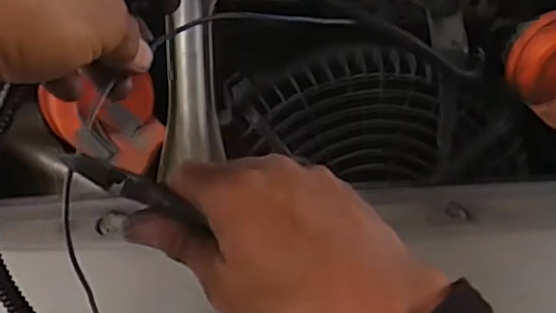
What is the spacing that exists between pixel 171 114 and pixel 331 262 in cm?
22.6

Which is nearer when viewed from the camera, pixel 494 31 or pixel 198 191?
pixel 198 191

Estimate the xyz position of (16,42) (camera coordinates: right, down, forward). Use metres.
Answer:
(-0.091, -0.039, 0.229)

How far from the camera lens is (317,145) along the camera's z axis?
19.39 inches

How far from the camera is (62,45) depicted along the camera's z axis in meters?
0.242

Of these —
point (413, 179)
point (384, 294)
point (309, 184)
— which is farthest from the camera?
point (413, 179)

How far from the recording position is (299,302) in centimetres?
26.8

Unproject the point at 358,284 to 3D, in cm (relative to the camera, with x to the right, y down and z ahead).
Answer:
(3.4, 5.4, 26.1)

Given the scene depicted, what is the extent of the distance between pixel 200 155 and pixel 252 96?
62 millimetres

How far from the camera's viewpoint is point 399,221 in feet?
1.555

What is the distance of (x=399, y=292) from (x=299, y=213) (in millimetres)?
55

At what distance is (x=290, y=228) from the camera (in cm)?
27.1

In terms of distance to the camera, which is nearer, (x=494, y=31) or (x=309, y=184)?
(x=309, y=184)

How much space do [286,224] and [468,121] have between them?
0.275 m

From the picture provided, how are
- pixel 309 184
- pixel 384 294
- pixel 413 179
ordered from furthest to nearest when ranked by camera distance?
pixel 413 179
pixel 309 184
pixel 384 294

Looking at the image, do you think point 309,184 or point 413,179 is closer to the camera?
point 309,184

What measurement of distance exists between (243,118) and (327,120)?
0.211ft

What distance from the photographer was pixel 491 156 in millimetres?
521

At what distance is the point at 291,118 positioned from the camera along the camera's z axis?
47.8 centimetres

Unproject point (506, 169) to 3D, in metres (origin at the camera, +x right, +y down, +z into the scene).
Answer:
(0.195, 0.011, 0.528)

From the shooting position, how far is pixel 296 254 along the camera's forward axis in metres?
0.268

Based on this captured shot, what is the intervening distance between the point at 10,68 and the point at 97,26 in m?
0.037

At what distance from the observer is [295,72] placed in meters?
0.485
